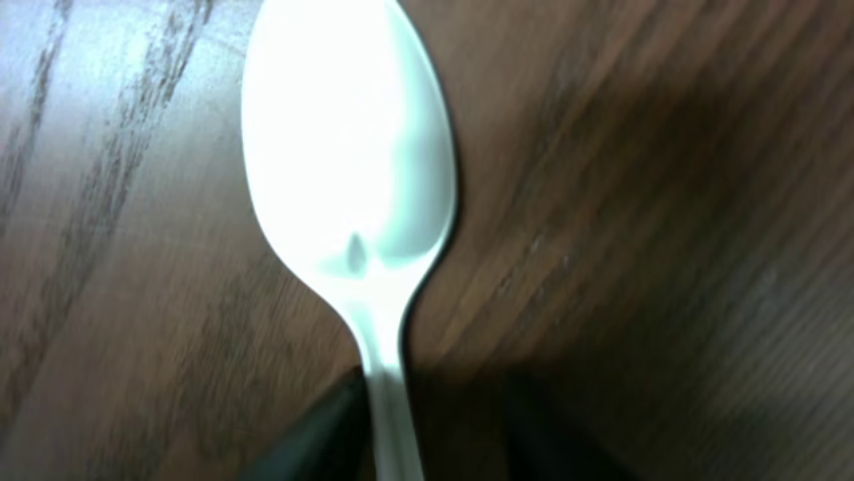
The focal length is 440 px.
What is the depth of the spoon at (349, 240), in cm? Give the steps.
Physical size ≈ 3.3 cm
Opposite edges: (268, 240), (445, 240)
Size in the image = 445 - 268 = 177 px
Depth = focal length × physical size / size in the image = 440 × 3.3 / 177 = 8.2 cm
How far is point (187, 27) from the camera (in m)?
0.074
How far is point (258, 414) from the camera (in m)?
0.097
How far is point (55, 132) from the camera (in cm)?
7.7
